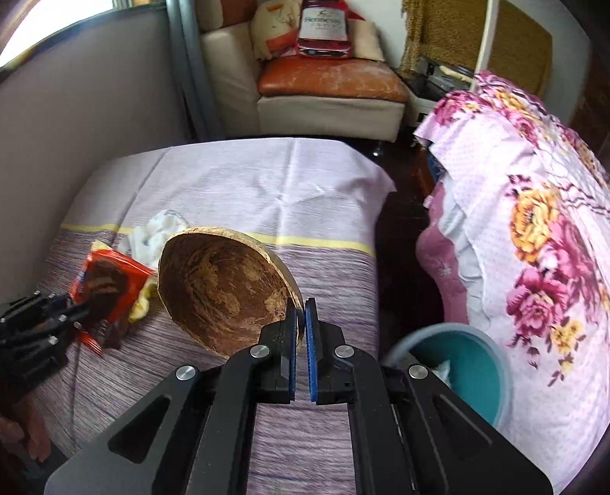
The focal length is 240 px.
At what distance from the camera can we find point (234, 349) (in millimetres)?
153

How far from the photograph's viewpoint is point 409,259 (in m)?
0.861

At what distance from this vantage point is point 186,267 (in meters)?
0.147

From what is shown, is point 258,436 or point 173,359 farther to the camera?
point 173,359

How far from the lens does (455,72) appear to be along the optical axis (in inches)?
30.88

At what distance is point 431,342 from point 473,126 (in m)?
0.447

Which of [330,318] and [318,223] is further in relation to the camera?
[318,223]

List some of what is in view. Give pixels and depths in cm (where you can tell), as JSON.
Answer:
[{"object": "bed", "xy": [266, 183], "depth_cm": 31.5}, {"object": "teal bin", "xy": [470, 372], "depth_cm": 27.9}, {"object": "pink flowered cloth", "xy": [536, 229]}]

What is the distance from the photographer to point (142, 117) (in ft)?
2.018

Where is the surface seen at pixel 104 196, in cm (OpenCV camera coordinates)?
(-38.3, -9.8, 32.5)

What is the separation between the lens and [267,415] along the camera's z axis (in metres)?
0.170

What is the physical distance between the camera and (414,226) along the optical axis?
0.932m

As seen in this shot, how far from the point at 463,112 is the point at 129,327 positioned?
28.60 inches

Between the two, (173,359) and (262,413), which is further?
(173,359)

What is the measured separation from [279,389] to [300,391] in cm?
14.4

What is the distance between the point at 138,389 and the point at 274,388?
224 millimetres

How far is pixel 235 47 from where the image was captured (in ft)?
2.064

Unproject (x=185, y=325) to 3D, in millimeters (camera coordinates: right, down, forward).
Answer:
(-86, 57, 150)
